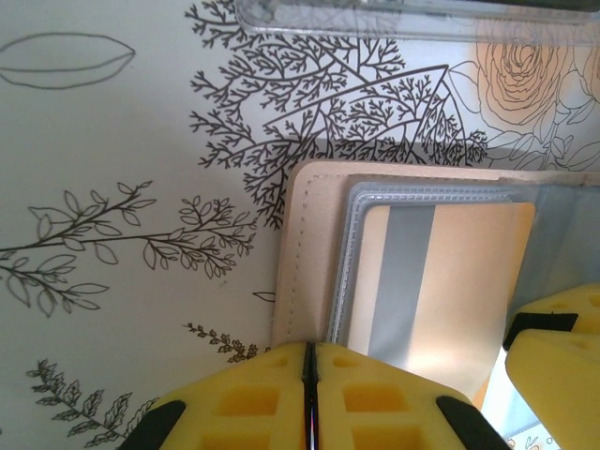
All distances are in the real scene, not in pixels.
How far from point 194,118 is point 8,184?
0.03 meters

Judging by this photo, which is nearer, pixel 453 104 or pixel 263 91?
pixel 263 91

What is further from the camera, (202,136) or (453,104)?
(453,104)

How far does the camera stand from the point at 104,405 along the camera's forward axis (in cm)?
7.8

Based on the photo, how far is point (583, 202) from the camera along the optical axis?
11.8cm

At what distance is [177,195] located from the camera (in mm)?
72

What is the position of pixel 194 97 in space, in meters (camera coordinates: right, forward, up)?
(-0.021, 0.069, 0.024)

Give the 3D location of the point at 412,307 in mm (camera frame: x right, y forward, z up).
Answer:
(29, 97, -22)

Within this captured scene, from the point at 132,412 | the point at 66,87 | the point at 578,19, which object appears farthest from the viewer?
the point at 578,19

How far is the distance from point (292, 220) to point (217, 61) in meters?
0.04

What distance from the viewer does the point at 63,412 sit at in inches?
2.93

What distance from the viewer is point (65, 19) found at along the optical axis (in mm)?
58

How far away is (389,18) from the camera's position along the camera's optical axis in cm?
8.0

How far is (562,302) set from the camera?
0.372ft

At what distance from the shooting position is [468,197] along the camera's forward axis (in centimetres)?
9.4

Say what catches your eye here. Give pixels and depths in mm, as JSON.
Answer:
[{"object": "orange credit card", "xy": [469, 272], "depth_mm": 101}, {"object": "tan card holder", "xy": [302, 244], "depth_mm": 82}]

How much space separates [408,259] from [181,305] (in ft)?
0.18

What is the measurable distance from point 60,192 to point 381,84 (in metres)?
0.07
